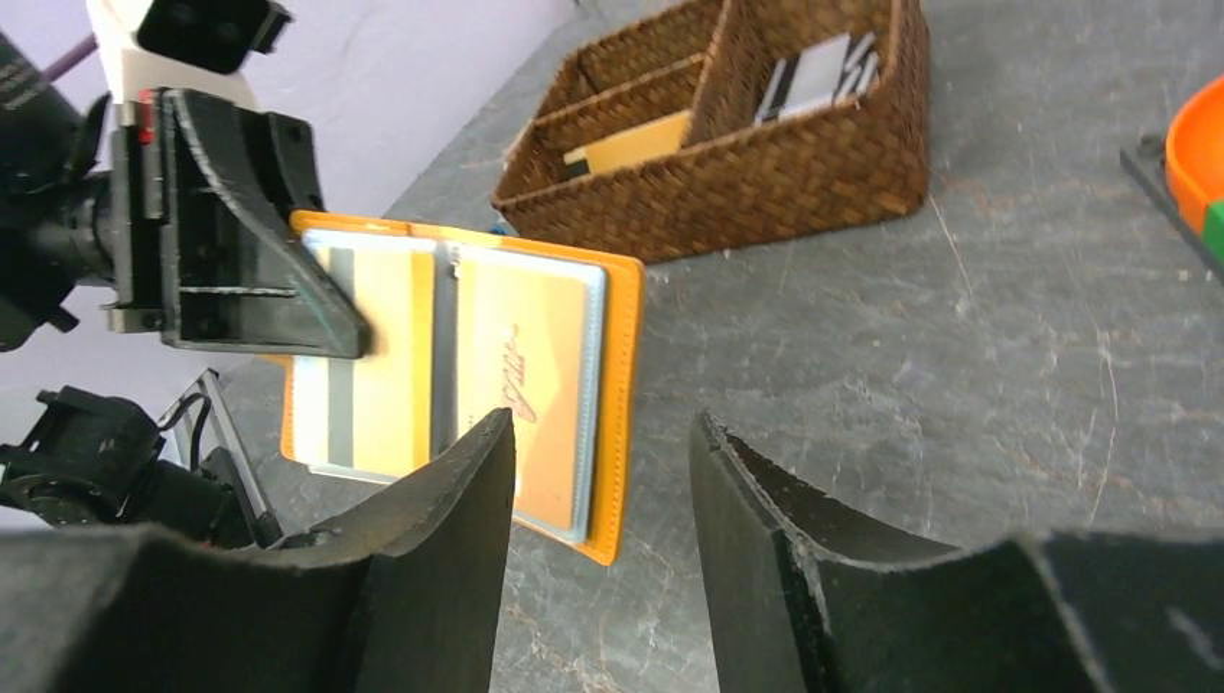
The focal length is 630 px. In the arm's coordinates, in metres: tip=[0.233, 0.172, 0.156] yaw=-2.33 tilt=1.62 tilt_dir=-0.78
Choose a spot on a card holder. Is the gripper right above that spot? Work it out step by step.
Card holder: at (572, 282)
Going straight down, the gripper lands at: (796, 611)
Error right in the picture ≈ -0.011 m
Error up in the picture ≈ 0.055 m
Picture right, in the arm's axes = (cos(yaw), sin(yaw)) = (cos(-2.33), sin(-2.33)) = (-0.688, -0.725)
Picture up, in the arm's axes = (-sin(yaw), cos(yaw)) = (0.725, -0.688)
Move = error right × picture right + error up × picture up = -0.011 × (-0.688, -0.725) + 0.055 × (0.725, -0.688) = (0.047, -0.030) m
New position = tip + move = (0.233, 0.172) + (0.047, -0.030) = (0.280, 0.142) m
Distance to move = √(0.047² + (-0.030)²) = 0.056 m
Lined up (within 0.02 m)? 0.056 ≥ 0.02, so no
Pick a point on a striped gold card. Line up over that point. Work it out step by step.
Striped gold card: at (358, 426)
Going straight down, the gripper lands at: (796, 611)
Error right in the picture ≈ -0.120 m
Error up in the picture ≈ 0.051 m
Picture right, in the arm's axes = (cos(yaw), sin(yaw)) = (cos(-2.33), sin(-2.33)) = (-0.688, -0.725)
Picture up, in the arm's axes = (-sin(yaw), cos(yaw)) = (0.725, -0.688)
Move = error right × picture right + error up × picture up = -0.120 × (-0.688, -0.725) + 0.051 × (0.725, -0.688) = (0.120, 0.052) m
New position = tip + move = (0.233, 0.172) + (0.120, 0.052) = (0.353, 0.224) m
Distance to move = √(0.120² + 0.052²) = 0.131 m
Lined up already (within 0.02 m)? 0.131 ≥ 0.02, so no
